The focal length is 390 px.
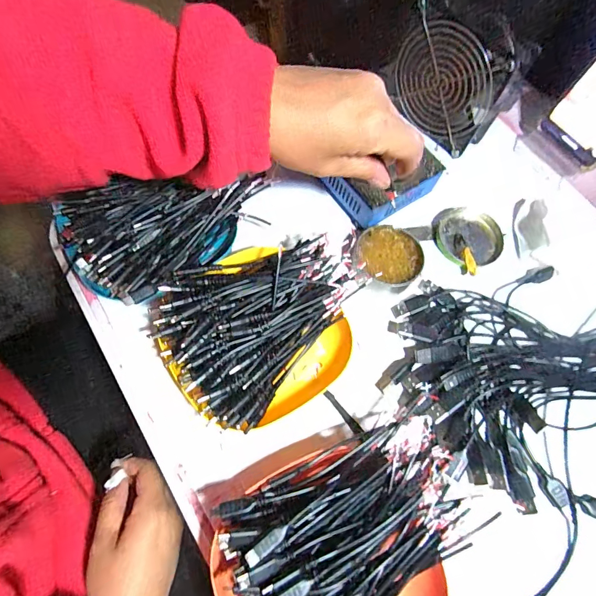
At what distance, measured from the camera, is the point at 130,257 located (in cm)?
32.1

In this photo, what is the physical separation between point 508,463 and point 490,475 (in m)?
0.017

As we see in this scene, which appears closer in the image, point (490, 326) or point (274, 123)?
point (274, 123)

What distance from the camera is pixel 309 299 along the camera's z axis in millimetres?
317

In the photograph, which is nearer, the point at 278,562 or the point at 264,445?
the point at 278,562

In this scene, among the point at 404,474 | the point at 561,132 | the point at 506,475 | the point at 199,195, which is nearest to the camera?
the point at 404,474

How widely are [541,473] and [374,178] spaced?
26.7cm

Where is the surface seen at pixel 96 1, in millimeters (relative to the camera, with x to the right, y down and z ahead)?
(-115, -169, 224)

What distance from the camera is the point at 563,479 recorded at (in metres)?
0.309

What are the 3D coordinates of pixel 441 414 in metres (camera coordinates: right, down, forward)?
(0.114, 0.093, 0.313)

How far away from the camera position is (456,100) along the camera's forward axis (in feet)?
1.335

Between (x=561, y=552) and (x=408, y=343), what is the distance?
19.0cm

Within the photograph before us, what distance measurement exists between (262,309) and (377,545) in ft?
0.585

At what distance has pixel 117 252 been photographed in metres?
0.324

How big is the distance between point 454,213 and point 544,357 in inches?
6.43

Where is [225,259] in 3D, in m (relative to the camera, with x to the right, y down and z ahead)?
(-0.061, -0.033, 0.334)

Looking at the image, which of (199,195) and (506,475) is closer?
(506,475)

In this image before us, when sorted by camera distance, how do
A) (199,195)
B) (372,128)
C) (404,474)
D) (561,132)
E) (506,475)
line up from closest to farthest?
(372,128) → (404,474) → (506,475) → (199,195) → (561,132)

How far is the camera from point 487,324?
35.9cm

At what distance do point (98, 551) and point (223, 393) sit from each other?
0.539 feet

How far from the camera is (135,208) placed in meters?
0.338

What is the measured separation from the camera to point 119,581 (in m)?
0.292

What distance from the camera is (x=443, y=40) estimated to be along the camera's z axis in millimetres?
383
